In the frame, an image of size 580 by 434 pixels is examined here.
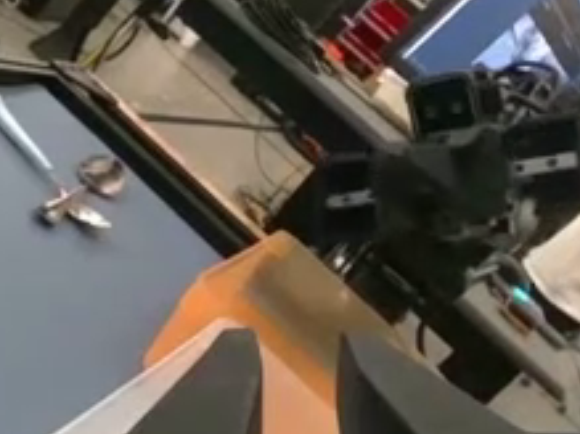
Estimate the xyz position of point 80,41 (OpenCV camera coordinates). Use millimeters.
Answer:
(-739, -620, 2972)

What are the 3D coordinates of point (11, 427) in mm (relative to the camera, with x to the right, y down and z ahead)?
(-125, 95, 377)

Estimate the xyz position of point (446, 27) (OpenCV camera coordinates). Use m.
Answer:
(0.171, -0.210, 0.965)

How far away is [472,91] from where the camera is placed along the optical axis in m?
0.58

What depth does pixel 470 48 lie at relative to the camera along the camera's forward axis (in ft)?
3.36

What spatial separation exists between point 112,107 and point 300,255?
0.35 meters

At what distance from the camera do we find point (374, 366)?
94mm

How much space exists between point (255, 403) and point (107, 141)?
0.74m

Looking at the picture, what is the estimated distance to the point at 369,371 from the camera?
0.09m

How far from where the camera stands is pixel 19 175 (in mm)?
599

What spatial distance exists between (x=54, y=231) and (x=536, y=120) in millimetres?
319

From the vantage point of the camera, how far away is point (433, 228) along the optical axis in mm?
562

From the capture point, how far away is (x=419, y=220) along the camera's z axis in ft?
1.84

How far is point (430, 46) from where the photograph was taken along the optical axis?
97.1cm

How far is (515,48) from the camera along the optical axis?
1.09m

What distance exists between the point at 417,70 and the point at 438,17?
6.7cm
